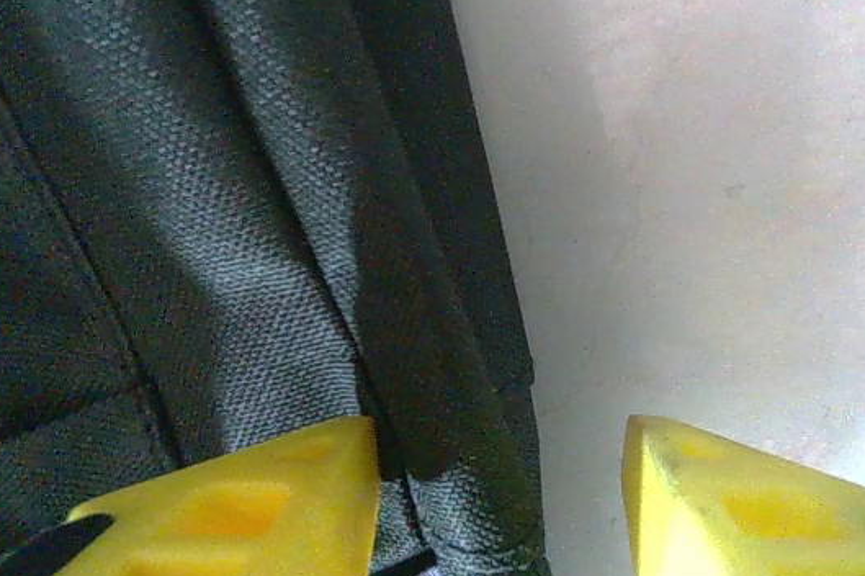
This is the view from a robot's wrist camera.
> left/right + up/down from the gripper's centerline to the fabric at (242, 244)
left 39 millimetres and up 26 millimetres
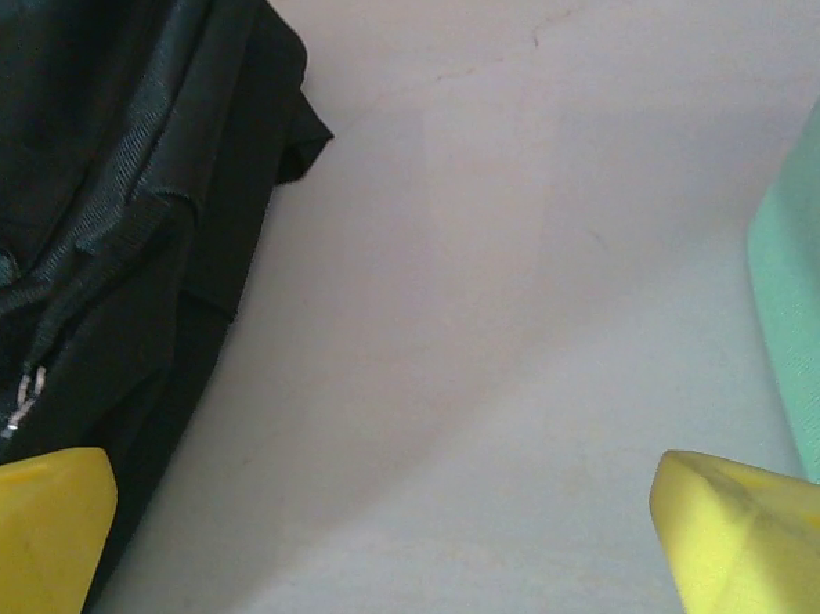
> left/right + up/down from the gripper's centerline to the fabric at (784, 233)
right 130 millimetres and up 10 millimetres
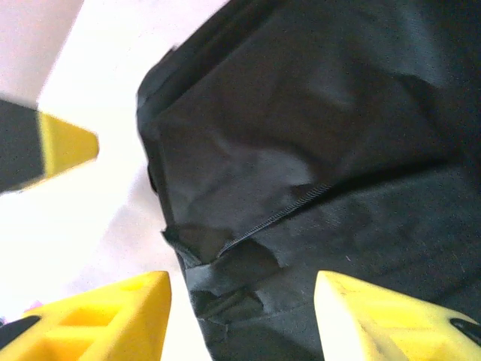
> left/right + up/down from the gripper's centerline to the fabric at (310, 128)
right 45 millimetres and up 16 millimetres
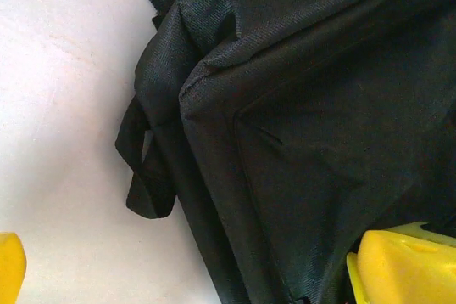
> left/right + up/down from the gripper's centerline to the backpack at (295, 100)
right 59 millimetres and up 1 millimetre
